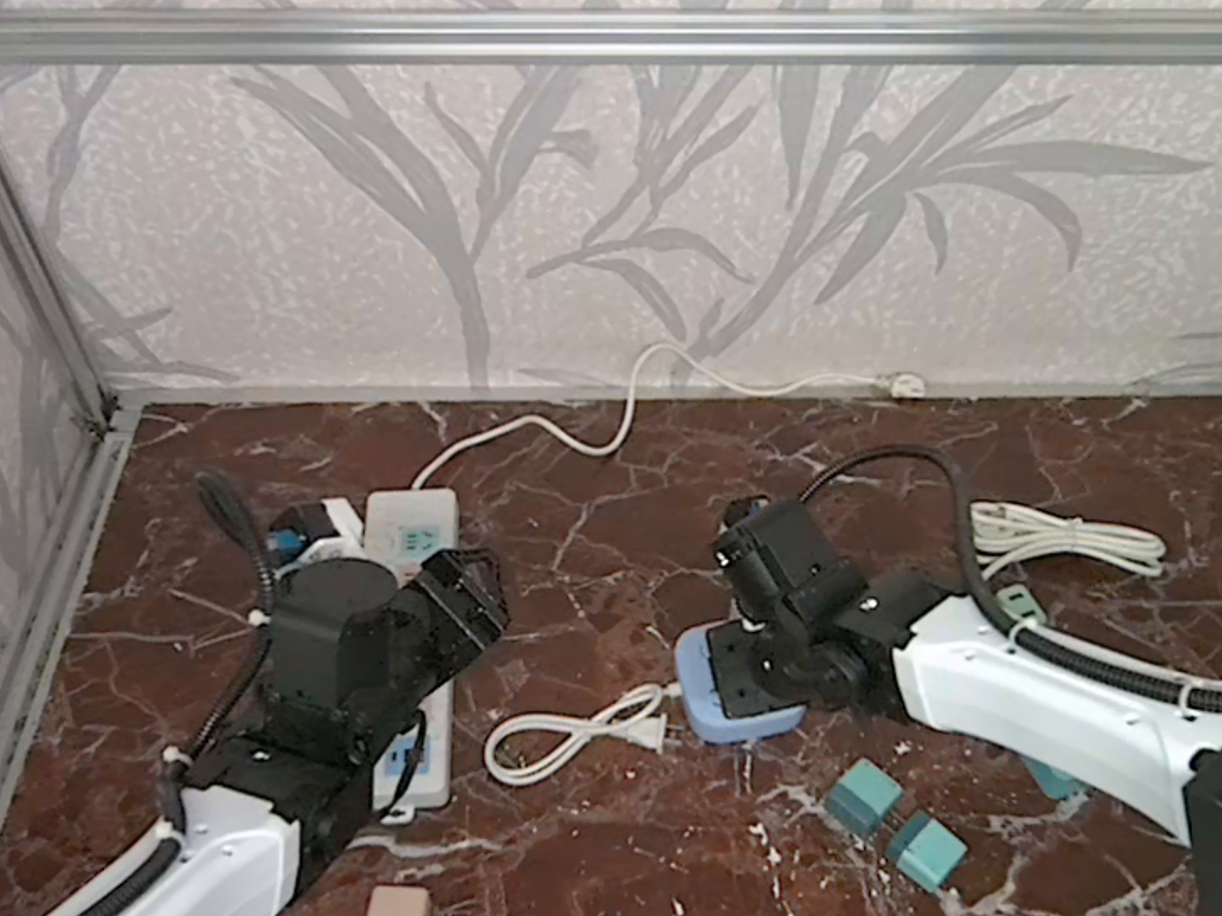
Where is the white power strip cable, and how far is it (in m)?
(903, 387), 1.259 m
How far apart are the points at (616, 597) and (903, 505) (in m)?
0.292
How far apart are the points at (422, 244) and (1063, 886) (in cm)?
77.6
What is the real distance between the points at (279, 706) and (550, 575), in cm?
46.0
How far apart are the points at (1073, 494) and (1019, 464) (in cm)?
5.8
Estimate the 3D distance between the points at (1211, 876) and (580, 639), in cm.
62.9
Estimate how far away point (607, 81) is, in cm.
102.9
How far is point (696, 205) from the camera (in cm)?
113.1
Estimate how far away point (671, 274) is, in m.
1.182
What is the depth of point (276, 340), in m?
1.237
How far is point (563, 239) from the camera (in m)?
1.154
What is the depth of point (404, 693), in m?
0.738
